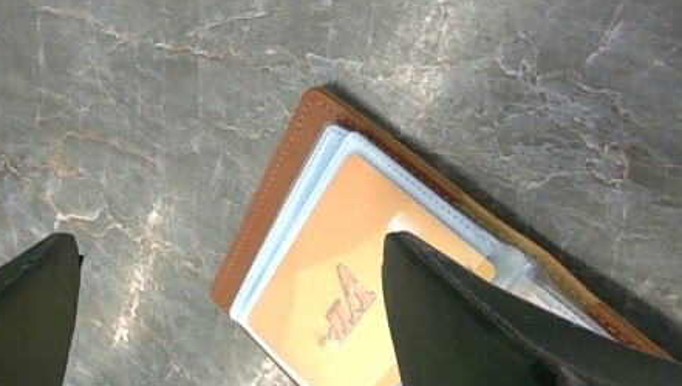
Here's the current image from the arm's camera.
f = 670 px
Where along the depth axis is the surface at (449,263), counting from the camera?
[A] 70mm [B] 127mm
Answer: B
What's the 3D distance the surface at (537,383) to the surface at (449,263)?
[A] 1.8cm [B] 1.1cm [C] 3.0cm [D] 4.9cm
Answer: D
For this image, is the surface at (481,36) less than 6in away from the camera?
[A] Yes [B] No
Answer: B
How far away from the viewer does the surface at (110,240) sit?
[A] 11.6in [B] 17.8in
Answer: A
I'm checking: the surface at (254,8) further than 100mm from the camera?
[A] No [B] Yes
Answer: B
